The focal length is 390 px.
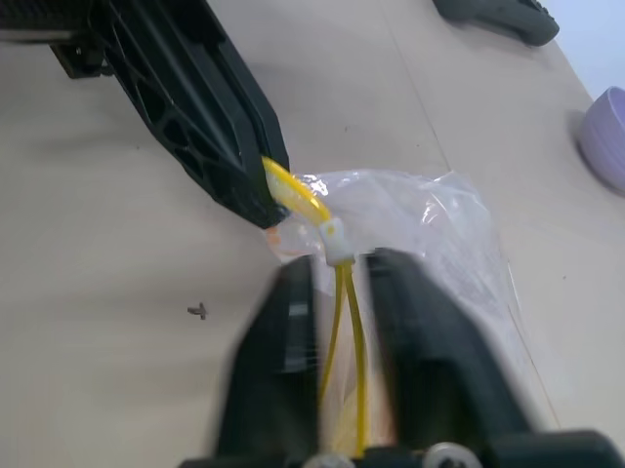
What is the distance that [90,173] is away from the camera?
0.16 m

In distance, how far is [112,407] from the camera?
0.430 feet

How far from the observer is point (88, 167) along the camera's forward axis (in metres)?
0.16

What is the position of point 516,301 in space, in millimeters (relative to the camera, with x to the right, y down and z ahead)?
(138, 45, 254)

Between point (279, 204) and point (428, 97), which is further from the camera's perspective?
point (428, 97)

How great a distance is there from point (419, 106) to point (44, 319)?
0.914 feet

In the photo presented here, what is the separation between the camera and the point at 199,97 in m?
0.10

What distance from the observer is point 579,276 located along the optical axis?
1.022 ft

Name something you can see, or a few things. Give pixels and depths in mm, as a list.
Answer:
- small white slider (338,239): 94 mm

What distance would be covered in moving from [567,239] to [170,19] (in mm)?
351

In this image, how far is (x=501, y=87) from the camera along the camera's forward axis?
0.39 m

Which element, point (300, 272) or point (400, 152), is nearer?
point (300, 272)

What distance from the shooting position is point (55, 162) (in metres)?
0.15

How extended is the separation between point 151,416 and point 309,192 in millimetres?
102

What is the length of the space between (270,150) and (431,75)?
282mm

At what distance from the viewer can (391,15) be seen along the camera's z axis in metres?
0.34

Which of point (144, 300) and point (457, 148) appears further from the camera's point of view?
point (457, 148)

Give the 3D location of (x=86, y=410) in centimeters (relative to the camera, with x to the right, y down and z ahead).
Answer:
(-7.4, 5.9, 12.7)
